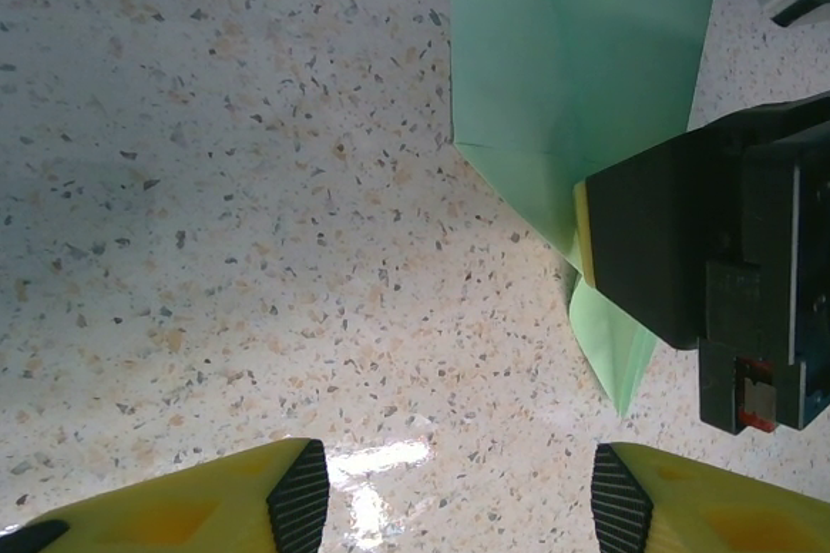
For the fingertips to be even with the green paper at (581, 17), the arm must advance 14.8 cm.
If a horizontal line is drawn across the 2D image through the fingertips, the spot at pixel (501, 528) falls below it.
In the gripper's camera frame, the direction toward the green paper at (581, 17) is up.
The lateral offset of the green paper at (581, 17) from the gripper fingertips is 4.2 cm right.
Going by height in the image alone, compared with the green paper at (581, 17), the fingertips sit lower.
